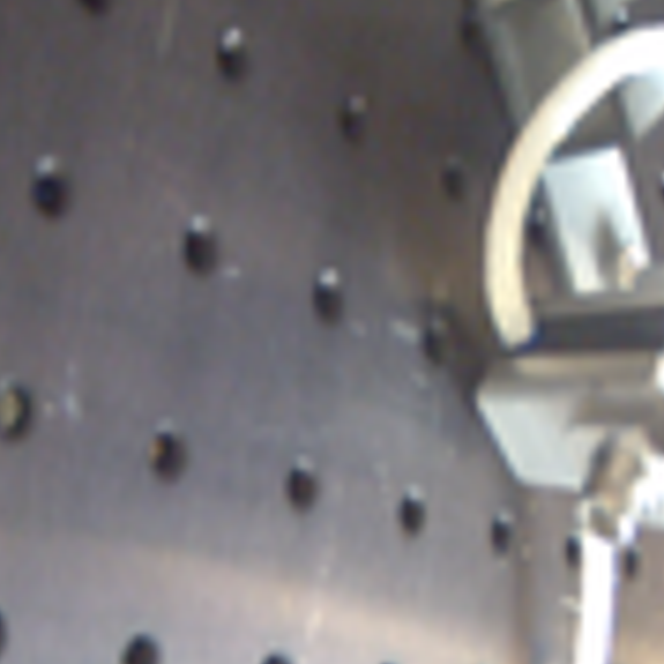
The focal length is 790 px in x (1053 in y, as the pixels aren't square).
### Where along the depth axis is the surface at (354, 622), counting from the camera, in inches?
Around 5.4 in

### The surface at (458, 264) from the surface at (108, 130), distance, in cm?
Around 7.1 cm

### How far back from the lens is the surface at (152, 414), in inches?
Around 4.6 in

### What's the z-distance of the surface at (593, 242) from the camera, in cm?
Around 17.1 cm

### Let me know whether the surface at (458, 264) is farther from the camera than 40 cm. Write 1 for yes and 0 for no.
0

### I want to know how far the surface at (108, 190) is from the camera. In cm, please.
Around 11.4 cm

